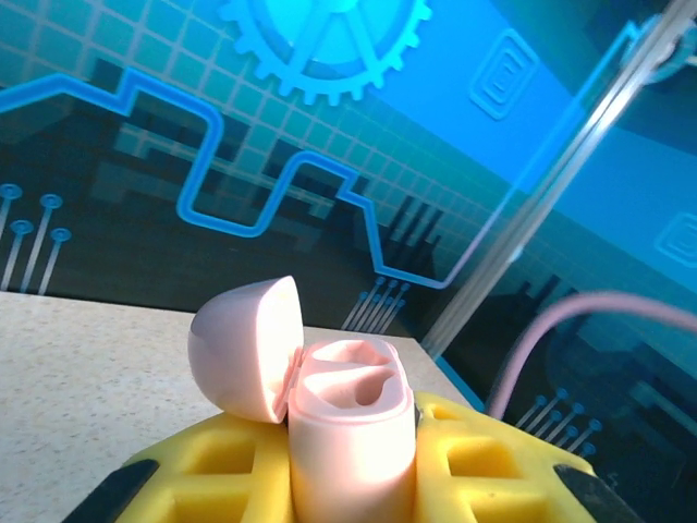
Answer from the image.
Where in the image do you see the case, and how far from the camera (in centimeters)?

(349, 399), 7.3 centimetres

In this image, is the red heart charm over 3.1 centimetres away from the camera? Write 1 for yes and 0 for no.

I can't see the red heart charm here.

